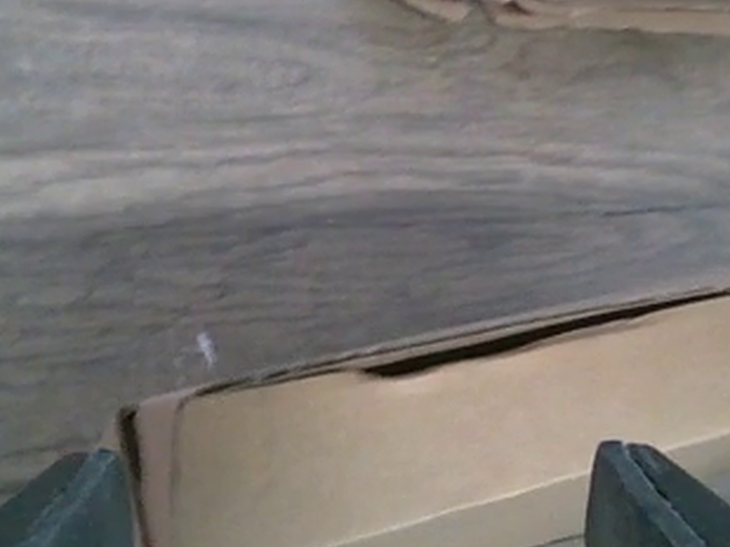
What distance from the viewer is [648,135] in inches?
17.31

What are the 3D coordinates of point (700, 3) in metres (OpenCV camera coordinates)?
(0.167, -0.134, 0.447)

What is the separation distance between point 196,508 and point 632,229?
29.2 centimetres

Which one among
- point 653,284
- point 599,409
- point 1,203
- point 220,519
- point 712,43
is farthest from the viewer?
point 712,43

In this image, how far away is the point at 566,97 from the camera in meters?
0.43

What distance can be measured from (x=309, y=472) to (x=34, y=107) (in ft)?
0.69

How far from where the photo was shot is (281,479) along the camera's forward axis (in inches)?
6.62

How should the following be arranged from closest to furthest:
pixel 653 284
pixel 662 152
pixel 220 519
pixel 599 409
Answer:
pixel 220 519 → pixel 599 409 → pixel 653 284 → pixel 662 152

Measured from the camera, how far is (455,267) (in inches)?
14.31

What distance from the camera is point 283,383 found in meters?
0.17

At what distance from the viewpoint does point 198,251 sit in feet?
1.07

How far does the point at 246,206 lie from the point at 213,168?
19mm

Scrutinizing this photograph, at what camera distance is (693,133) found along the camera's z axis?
0.45 meters

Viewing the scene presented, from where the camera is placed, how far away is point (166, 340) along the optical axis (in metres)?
0.31

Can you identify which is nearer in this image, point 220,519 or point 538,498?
point 220,519

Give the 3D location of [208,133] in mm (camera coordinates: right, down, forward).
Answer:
(-60, -54, 347)

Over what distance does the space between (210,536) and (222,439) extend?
0.052ft

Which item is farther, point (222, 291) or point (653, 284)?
point (653, 284)

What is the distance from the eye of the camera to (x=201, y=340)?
0.31 meters

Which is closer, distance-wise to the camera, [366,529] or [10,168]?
[366,529]

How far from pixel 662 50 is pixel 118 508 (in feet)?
1.44

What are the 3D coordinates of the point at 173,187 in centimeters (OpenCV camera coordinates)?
(-6.9, -3.1, 33.2)

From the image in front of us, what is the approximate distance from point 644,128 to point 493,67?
0.08 meters
